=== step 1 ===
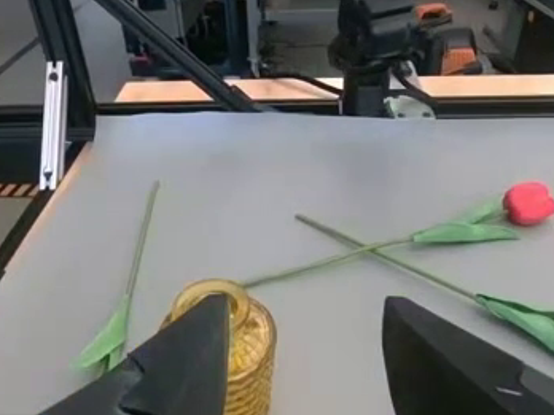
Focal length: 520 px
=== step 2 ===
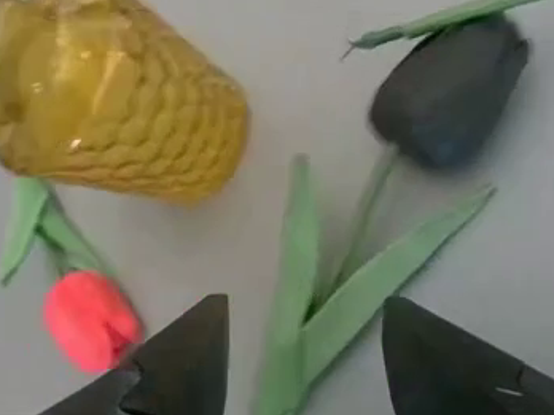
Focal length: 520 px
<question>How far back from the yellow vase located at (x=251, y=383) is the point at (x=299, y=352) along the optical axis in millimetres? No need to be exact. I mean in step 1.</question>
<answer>89</answer>
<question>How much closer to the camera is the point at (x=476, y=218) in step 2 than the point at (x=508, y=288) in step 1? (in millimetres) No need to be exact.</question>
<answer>279</answer>
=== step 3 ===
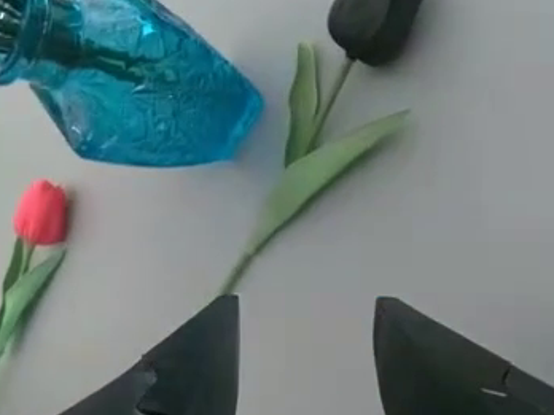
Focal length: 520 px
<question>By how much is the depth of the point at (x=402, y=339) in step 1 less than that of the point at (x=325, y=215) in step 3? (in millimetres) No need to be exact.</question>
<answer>150</answer>
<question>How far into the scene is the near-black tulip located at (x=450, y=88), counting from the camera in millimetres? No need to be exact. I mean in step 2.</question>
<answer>138</answer>
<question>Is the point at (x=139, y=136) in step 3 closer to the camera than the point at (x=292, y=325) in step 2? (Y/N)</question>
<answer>N</answer>
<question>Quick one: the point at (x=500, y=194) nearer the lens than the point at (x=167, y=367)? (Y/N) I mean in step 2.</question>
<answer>N</answer>
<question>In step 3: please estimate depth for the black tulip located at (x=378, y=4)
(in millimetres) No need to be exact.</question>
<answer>212</answer>
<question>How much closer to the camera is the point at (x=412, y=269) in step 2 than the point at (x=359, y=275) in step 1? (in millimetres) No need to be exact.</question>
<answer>295</answer>
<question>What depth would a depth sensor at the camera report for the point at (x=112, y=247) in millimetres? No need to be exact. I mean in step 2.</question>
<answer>241</answer>
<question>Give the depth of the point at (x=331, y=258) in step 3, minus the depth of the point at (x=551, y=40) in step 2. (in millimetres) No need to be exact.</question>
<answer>87</answer>
